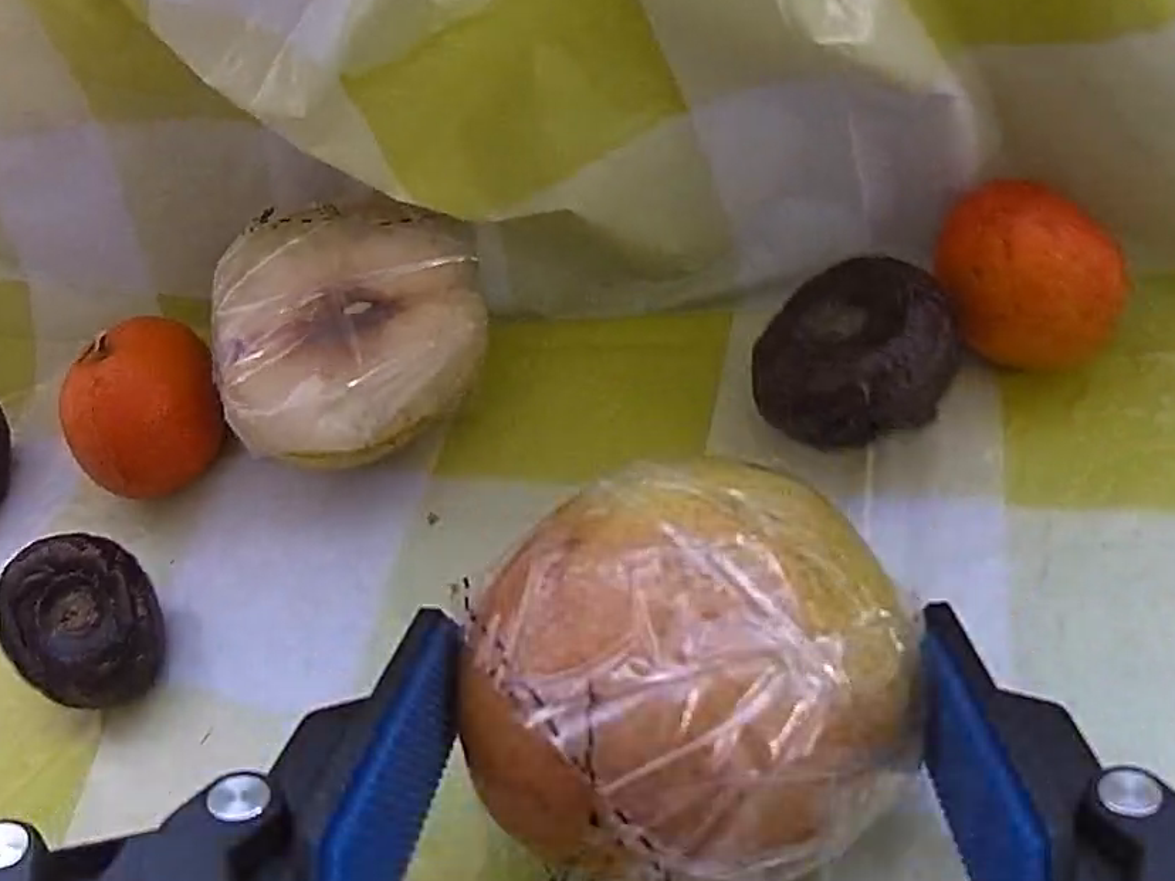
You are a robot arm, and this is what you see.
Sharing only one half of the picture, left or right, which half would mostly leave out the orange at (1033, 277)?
left
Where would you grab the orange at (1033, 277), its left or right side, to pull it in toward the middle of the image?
left
